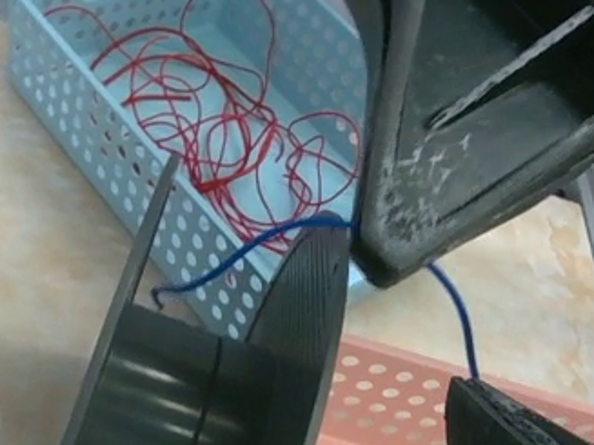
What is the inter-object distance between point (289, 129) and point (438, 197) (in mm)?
434

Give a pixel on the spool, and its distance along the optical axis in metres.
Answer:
(217, 427), 0.271 metres

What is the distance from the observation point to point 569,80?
7.83 inches

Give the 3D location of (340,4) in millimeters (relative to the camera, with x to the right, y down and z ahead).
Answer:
(32, -170, 645)

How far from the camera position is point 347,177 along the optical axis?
1.945 feet

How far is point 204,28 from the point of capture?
0.638 metres

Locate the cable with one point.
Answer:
(246, 249)

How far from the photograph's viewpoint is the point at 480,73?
0.641 ft

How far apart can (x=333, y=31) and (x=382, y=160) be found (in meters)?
0.421

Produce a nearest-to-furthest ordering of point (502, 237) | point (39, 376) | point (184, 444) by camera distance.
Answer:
point (184, 444), point (39, 376), point (502, 237)

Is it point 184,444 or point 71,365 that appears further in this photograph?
point 71,365

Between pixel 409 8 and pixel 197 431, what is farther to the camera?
pixel 197 431

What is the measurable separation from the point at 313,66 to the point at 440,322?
8.37 inches

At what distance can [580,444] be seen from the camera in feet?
0.366

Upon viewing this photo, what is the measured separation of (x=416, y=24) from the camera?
0.191 meters

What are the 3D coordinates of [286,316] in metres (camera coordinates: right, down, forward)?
(-0.005, 0.035, 0.287)

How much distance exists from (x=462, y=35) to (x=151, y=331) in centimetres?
15.1

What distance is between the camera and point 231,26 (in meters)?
0.641

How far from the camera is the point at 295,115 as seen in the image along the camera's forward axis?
0.618 m
